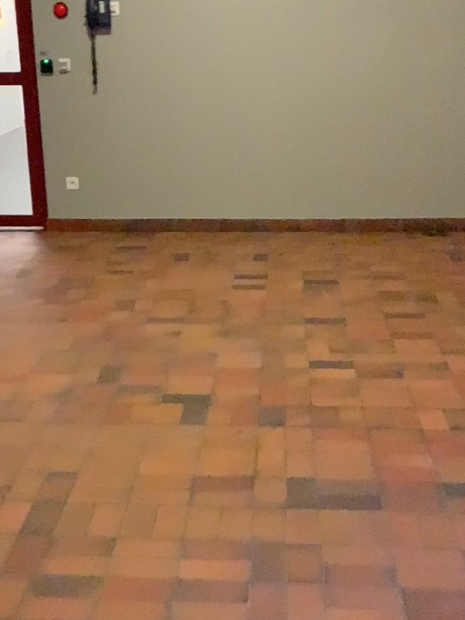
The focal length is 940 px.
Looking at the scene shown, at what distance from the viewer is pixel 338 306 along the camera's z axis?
16.2ft

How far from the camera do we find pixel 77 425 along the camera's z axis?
3.55 meters

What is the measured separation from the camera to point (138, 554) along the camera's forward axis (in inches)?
107

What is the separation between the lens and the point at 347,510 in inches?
117

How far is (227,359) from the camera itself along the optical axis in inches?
166

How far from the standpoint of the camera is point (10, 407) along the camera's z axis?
12.2ft

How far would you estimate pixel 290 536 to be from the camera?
2.82m

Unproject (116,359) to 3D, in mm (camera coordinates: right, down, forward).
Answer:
(-523, 223, 4241)

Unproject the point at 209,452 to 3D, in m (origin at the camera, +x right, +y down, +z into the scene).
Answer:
(-0.08, 0.51, 3.35)

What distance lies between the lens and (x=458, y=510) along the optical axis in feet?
9.72

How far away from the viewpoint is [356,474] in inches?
126
